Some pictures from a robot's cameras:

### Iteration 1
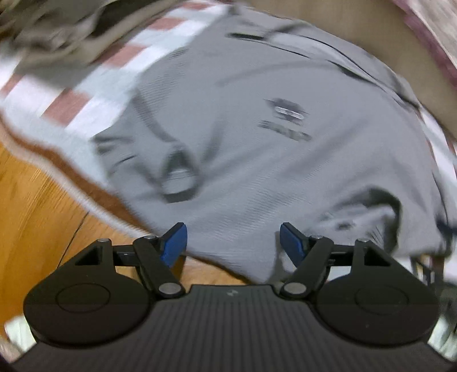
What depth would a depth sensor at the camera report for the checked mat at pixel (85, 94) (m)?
approximately 0.235 metres
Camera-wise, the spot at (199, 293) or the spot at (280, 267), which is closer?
the spot at (199, 293)
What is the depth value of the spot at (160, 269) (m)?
approximately 0.072 metres
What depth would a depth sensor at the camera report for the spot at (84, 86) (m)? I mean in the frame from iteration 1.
approximately 0.241 metres

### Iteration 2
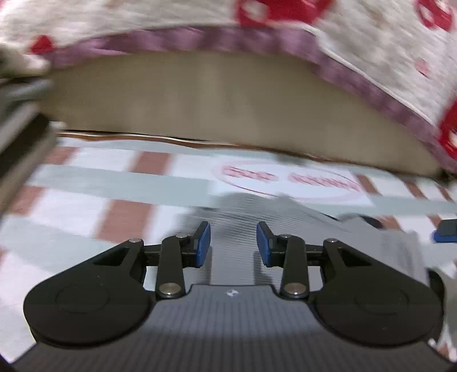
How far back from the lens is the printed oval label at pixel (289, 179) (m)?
approximately 0.360 metres
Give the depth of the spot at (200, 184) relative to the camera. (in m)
approximately 0.319 metres
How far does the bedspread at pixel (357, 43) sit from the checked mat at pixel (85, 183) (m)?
approximately 0.528 metres
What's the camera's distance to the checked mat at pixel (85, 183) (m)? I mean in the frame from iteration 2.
approximately 0.280 metres
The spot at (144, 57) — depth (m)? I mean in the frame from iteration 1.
approximately 0.281 metres
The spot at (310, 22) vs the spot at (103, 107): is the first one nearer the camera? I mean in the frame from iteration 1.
no
